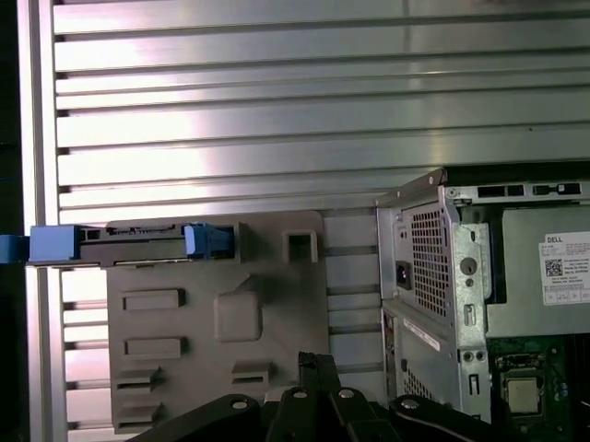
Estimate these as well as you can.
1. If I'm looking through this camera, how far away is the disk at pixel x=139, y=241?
21.5 centimetres
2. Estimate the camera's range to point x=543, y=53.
38.5 centimetres
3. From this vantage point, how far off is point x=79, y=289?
36.7 centimetres
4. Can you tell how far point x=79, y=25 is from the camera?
37.7 centimetres
